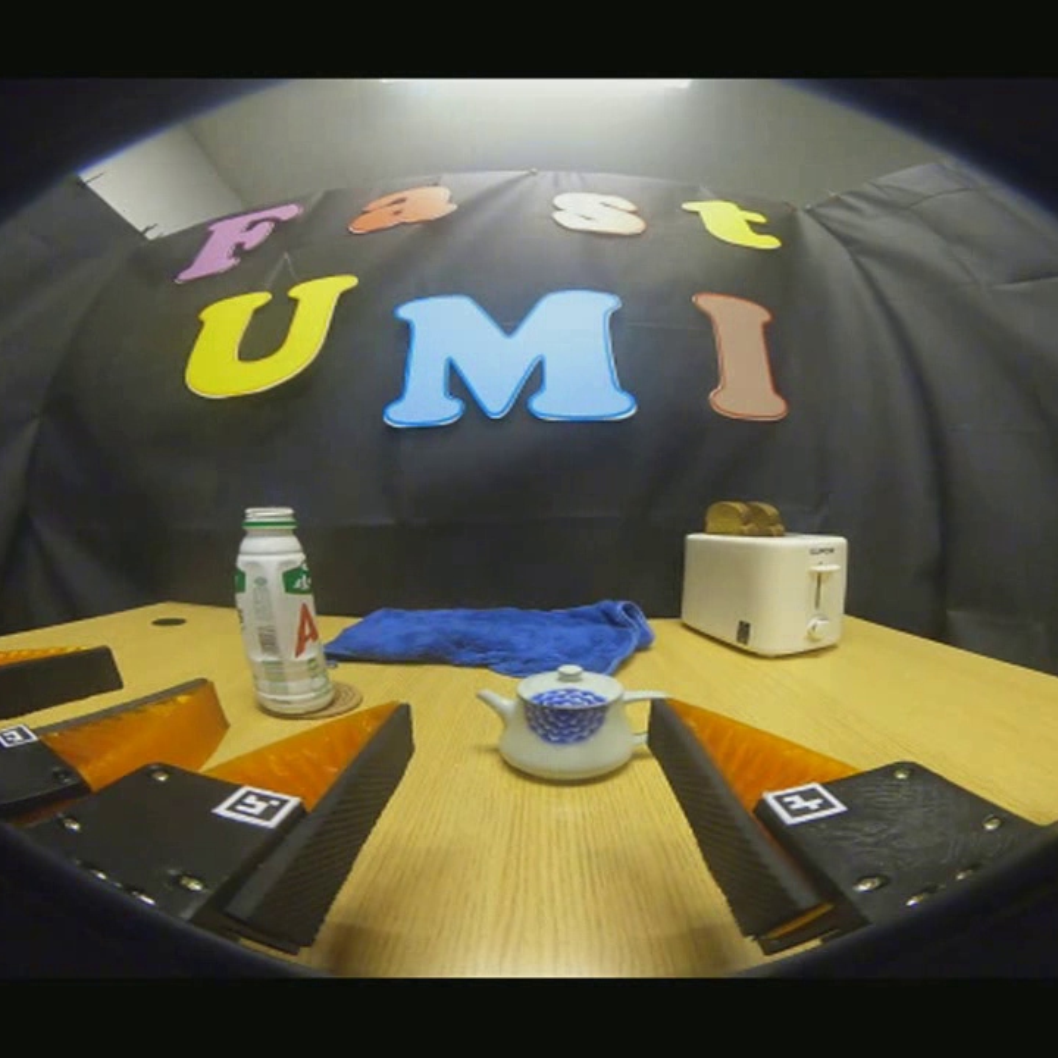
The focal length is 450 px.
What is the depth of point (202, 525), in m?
0.618
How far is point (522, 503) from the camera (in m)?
0.590
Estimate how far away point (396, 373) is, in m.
0.561
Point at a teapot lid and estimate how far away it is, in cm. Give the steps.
Pixel: (567, 678)
Endpoints: (520, 681), (619, 683)
Size in pixels = sqrt((619 - 520)**2 + (683 - 681)**2) = 99 px
Real size ~ 5.8 cm
Distance from the camera = focal length * real size / size in pixels = 450 * 5.8 / 99 = 26.4 cm
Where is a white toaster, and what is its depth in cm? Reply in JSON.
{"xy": [764, 582], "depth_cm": 39.7}
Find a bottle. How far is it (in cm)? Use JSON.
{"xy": [294, 688], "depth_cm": 29.1}
